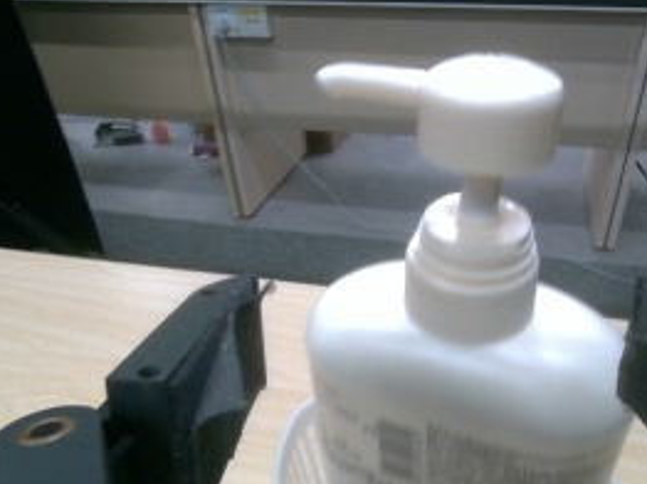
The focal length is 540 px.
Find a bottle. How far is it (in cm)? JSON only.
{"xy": [465, 359], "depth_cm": 14.0}
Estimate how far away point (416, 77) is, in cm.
11.9
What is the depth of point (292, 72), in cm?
150.1
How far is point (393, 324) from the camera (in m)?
0.149
